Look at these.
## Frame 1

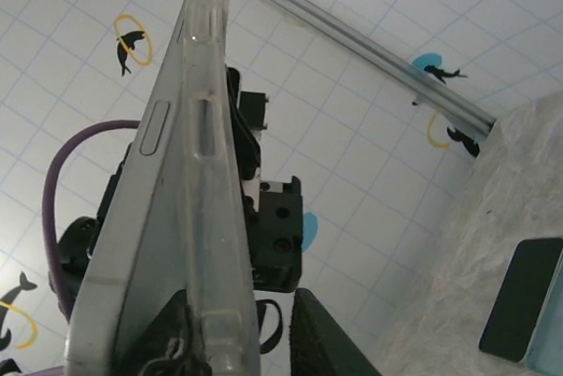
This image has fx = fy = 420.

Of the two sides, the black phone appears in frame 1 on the right.
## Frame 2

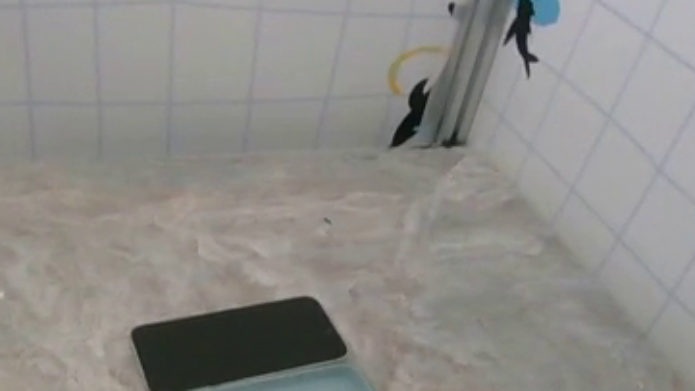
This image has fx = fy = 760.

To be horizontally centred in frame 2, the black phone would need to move right.
